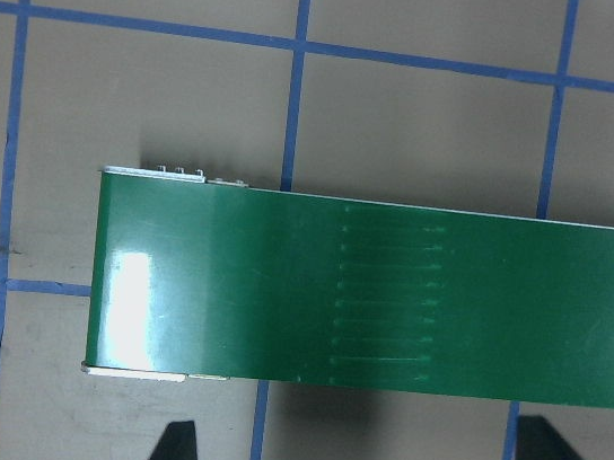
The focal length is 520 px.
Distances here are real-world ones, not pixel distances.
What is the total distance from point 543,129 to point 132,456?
0.487m

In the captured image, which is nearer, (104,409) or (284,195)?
(284,195)

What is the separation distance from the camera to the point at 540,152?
487mm

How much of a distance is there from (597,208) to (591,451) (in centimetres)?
23.8

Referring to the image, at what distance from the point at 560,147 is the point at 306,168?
24.0 cm

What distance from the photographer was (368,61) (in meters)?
0.475

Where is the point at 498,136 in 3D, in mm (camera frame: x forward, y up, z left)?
(484, 87, -178)

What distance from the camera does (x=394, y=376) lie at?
0.415 m

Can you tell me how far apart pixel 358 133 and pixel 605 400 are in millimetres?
309

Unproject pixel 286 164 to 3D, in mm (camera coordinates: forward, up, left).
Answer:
(474, 60, 19)

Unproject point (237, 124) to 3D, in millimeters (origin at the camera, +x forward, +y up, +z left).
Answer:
(471, 95, 62)

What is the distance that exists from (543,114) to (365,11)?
19.1 cm

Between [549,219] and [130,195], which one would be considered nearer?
[130,195]

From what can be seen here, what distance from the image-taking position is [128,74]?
0.464m

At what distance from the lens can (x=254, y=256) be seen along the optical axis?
0.409 metres

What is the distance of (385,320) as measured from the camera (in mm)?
414

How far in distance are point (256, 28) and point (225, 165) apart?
125mm

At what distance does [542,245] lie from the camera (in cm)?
41.9

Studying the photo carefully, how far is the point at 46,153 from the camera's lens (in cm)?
46.3

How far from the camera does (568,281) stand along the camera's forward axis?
1.382ft

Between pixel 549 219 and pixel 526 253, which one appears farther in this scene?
pixel 549 219
